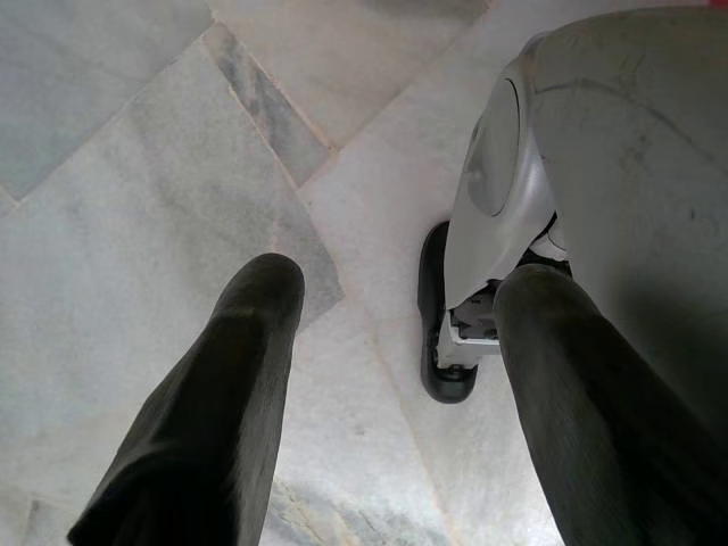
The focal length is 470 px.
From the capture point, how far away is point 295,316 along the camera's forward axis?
0.327 feet

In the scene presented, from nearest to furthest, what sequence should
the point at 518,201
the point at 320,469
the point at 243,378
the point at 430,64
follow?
the point at 243,378 < the point at 518,201 < the point at 430,64 < the point at 320,469

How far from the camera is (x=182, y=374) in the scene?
0.207 feet

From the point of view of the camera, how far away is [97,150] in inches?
21.75

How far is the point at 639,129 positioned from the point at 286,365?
10.1 cm

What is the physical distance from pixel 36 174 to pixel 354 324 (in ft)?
1.394

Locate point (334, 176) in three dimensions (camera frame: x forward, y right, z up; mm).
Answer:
(534, -34, 112)

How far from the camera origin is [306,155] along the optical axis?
0.534 metres

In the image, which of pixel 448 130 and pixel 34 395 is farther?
pixel 34 395

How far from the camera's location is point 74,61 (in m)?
0.543

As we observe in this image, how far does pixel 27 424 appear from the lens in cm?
58.9

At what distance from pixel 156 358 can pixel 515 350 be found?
0.563 metres

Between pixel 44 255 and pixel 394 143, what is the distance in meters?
0.446

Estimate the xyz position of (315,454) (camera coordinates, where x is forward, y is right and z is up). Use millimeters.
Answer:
(562, -60, -219)

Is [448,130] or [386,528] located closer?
[448,130]

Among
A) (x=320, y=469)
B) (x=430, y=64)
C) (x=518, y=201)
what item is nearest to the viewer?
(x=518, y=201)

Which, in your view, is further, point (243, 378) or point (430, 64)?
point (430, 64)

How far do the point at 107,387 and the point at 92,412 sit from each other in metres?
0.039

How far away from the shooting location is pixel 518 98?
0.689 feet

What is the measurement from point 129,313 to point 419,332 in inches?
13.91

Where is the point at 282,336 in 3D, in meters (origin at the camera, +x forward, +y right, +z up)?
(0.084, -0.015, -0.011)

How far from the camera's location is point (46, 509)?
59.9 centimetres

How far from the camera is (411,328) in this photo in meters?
0.542
